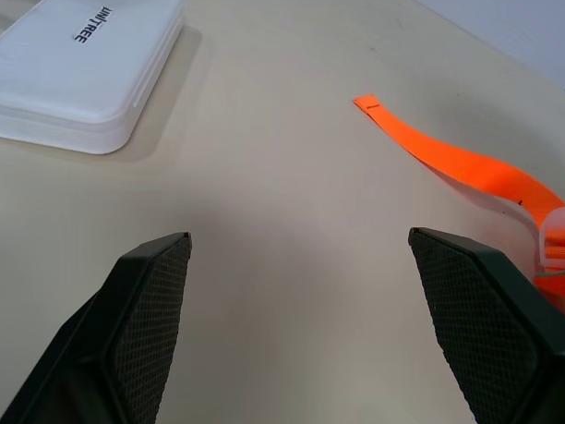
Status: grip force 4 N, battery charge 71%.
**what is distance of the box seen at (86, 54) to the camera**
19.3 centimeters.

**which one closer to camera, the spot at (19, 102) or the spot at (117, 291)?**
The spot at (117, 291).

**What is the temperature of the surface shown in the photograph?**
The temperature of the surface cannot be determined from the photograph.

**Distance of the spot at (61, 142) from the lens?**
18.0 centimeters.

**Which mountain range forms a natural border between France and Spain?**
The Pyrenees form a natural border between France and Spain.

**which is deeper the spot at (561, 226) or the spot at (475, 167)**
The spot at (475, 167).

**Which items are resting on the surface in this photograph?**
A white case and an orange strap.

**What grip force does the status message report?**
The reported grip force is 4 N.

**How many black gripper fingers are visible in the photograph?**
Two black gripper fingers are visible.

